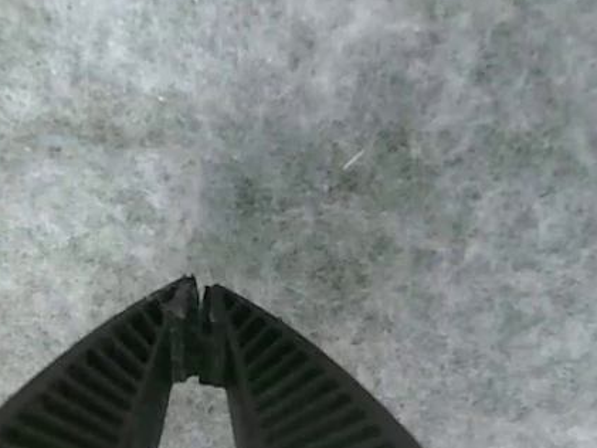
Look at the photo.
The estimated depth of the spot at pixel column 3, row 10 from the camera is 112 millimeters.
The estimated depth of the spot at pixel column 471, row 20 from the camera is 124 millimeters.
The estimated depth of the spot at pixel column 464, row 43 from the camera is 125 millimeters.
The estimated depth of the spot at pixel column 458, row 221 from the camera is 136 millimeters.
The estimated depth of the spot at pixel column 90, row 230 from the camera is 125 millimeters.
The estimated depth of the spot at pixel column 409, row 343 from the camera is 143 millimeters.
